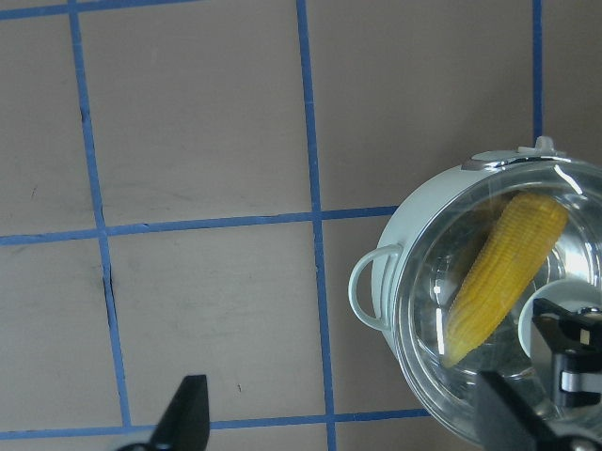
Q1. Say the depth of the lid.
A: 71.3 cm
B: 43.3 cm
A1. B: 43.3 cm

Q2. Alignment to the lid, two components please: lateral and vertical.
A: right: 12.7 cm, then up: 0.3 cm
B: left: 12.7 cm, then up: 0.3 cm
A2. A: right: 12.7 cm, then up: 0.3 cm

